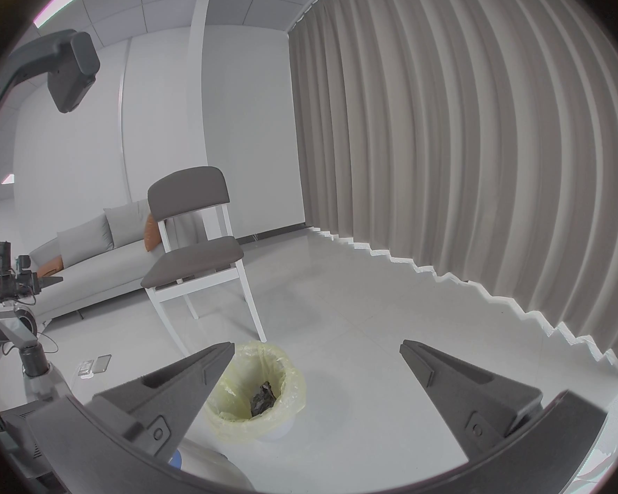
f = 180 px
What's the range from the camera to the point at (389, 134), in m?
0.987 m from the camera.
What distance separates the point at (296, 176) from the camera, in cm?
It's about 228.2 cm away.
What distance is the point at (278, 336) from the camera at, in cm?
Depth: 76.1 cm.
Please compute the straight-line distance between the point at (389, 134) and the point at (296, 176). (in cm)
Roughly 147.3 cm.
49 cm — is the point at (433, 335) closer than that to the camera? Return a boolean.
False
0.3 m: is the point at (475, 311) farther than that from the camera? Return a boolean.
True
